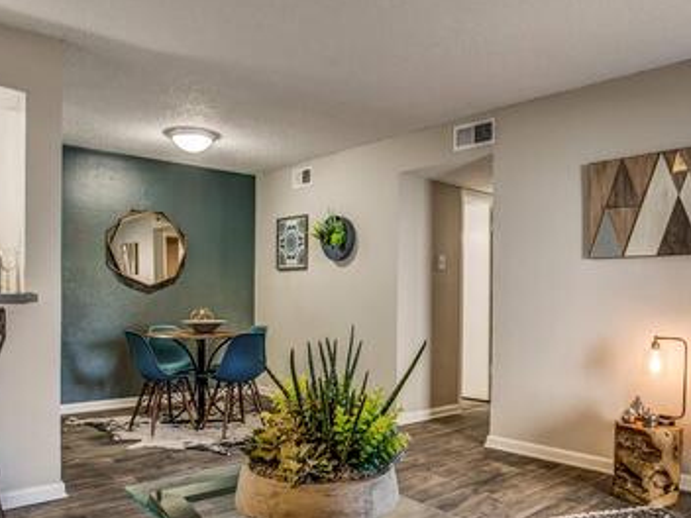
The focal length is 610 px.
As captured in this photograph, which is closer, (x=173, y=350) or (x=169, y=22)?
(x=169, y=22)

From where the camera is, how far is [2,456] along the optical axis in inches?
125

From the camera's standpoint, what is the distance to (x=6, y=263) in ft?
11.0

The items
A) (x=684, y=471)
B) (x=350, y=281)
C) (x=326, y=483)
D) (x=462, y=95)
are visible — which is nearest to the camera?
(x=326, y=483)

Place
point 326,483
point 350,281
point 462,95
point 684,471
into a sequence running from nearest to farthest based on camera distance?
point 326,483, point 684,471, point 462,95, point 350,281

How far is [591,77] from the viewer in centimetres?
362

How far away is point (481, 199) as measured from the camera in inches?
237

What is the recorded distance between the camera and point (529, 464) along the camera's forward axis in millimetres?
3744

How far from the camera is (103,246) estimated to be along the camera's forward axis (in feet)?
19.7

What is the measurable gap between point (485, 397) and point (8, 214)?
4.57m

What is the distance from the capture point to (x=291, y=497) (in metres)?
1.51

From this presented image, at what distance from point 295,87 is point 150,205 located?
2.73 m

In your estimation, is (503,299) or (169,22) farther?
(503,299)

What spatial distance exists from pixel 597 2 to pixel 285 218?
4.21 metres

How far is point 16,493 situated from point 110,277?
3.06 m

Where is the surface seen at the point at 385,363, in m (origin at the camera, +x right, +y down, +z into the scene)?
(0.36, 0.91, 5.22)

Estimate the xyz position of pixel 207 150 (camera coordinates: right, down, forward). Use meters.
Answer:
(-1.22, -0.98, 5.86)

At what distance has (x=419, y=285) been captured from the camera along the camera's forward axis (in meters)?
5.29

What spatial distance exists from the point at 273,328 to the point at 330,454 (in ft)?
16.7

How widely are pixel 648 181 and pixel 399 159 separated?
2.23 m

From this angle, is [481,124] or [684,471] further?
[481,124]

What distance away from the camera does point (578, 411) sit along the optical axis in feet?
12.1

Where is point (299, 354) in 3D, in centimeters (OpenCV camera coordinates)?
(-44, 97, 618)
